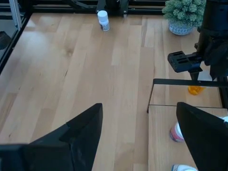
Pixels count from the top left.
Which way should the end effector shift to line up with the orange bottle seen at (x=193, y=89), left or right? Answer: right
find the forward offset of the orange bottle seen at (x=193, y=89) from the fingertips along the gripper's axis
[metres] Digits only. Answer: 0.315
